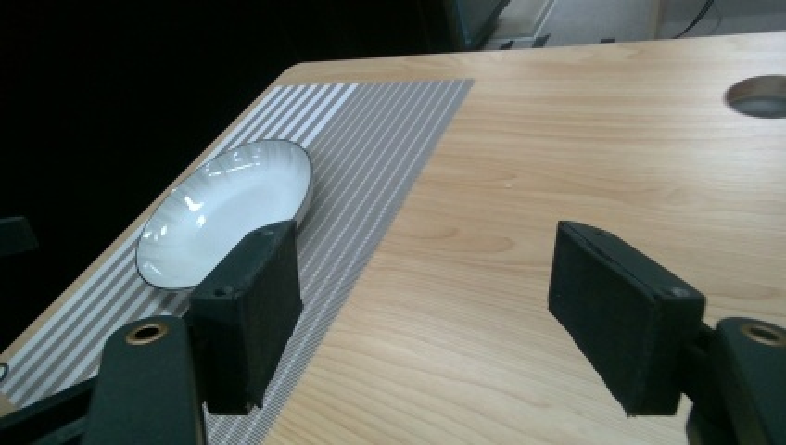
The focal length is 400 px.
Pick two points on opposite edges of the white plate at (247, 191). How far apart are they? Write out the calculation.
Actual size ≈ 17.9 cm
Edges: (135, 263), (309, 159)
Size in the image = √((309 - 135)² + (263 - 159)²) = 203 px
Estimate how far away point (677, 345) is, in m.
0.07
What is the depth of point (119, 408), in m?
0.05
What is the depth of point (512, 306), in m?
0.24
